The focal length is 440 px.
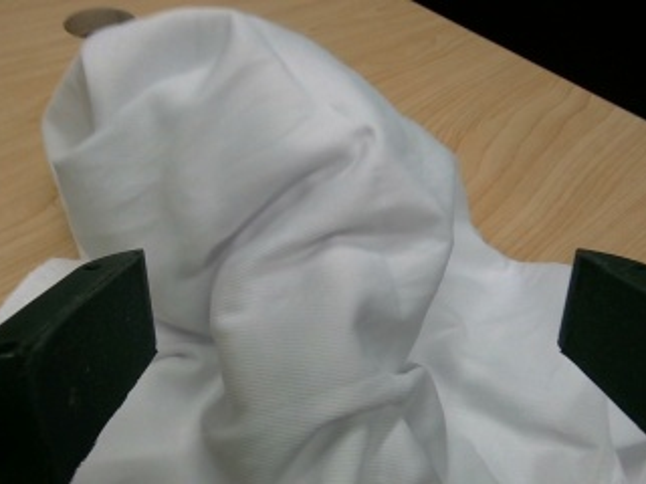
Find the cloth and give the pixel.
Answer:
(289,202)

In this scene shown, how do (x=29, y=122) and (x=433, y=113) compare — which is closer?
(x=29, y=122)

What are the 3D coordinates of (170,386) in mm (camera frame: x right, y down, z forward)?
(-54, 51, 152)

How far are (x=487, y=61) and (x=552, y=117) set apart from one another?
0.076 meters

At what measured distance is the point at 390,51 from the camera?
34.0cm

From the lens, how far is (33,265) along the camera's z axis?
183 mm

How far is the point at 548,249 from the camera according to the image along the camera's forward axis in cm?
22.6

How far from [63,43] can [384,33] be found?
0.786ft

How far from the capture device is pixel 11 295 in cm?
17.0

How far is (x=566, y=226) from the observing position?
238 millimetres

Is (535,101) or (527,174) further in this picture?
(535,101)

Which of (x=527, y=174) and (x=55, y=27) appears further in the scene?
(x=55, y=27)

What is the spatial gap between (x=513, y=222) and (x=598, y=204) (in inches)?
2.38

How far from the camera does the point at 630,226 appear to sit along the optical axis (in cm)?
24.5

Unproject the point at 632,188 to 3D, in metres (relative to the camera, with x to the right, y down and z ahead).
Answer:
(0.187, -0.032, 0.267)

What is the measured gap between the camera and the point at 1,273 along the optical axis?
7.03 inches

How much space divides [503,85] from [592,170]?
95 millimetres

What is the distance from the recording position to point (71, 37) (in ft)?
0.985
